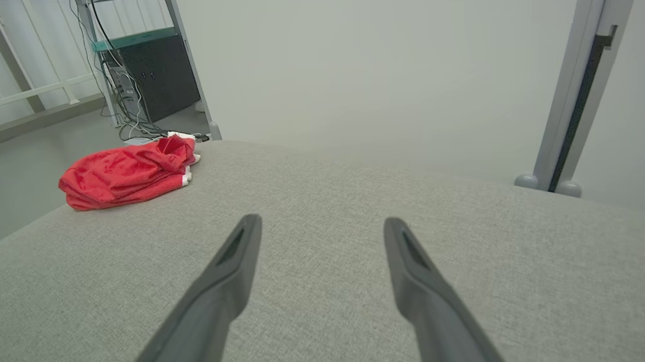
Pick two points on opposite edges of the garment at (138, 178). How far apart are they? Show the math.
Real span ~ 8.1 cm
Edges: (128, 145), (145, 201)
Span in pixels = sqrt((145 - 128)**2 + (201 - 145)**2) = 59 px
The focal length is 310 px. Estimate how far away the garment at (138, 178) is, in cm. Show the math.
Distance = focal length * real span / span in pixels = 310 * 8.1 / 59 = 42.6 cm
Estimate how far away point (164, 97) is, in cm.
212.0
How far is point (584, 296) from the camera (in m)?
0.22
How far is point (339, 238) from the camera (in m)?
0.30
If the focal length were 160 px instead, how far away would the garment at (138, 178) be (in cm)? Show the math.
Distance = focal length * real span / span in pixels = 160 * 8.1 / 59 = 22.0 cm
